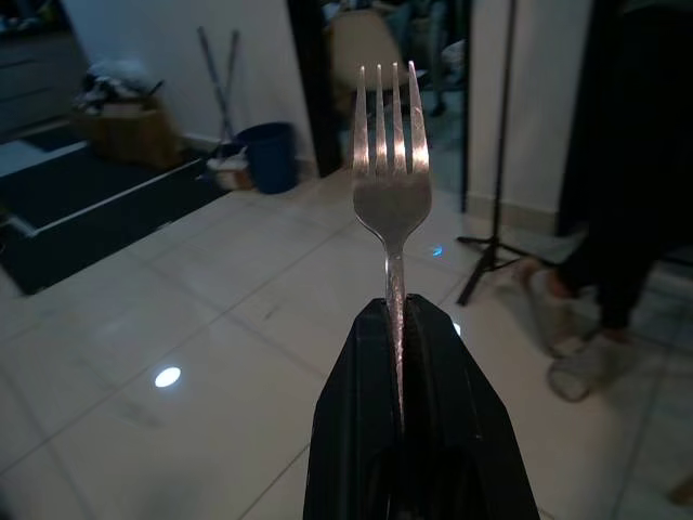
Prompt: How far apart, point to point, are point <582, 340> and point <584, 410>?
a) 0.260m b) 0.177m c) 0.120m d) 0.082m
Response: b) 0.177m

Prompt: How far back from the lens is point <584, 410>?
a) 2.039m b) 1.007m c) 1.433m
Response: b) 1.007m

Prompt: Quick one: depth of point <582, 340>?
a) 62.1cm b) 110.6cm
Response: b) 110.6cm

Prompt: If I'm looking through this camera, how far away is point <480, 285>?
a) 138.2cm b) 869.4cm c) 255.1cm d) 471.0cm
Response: a) 138.2cm

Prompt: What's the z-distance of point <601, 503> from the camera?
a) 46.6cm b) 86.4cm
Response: b) 86.4cm

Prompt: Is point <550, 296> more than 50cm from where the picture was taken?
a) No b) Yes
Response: b) Yes

